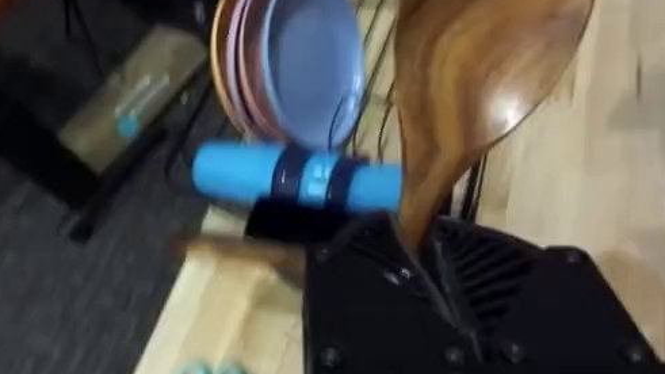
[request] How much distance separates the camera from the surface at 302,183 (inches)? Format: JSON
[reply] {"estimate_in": 17.7}
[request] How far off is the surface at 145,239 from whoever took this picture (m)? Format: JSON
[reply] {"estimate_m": 1.669}
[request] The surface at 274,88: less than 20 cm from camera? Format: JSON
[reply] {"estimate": false}
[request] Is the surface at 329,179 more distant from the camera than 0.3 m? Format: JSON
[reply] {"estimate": true}
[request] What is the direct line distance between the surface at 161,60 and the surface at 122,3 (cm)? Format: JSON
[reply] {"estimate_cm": 69.4}
